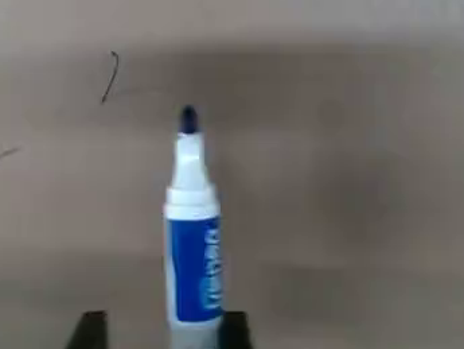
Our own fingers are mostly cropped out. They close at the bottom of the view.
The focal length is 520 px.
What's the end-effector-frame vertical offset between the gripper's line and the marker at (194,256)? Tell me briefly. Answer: 3.1 cm up.
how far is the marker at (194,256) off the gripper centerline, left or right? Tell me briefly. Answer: For the marker at (194,256): 0.8 cm to the right.
